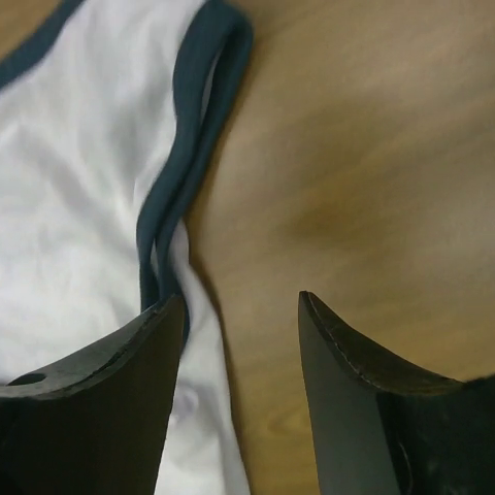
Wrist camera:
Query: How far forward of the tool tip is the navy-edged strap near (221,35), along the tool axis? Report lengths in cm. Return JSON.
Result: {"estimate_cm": 10.5}
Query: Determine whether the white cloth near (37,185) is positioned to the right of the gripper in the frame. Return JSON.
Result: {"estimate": false}
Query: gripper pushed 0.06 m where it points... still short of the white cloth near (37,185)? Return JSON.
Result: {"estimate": true}
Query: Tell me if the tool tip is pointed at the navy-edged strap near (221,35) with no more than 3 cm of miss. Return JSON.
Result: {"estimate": false}
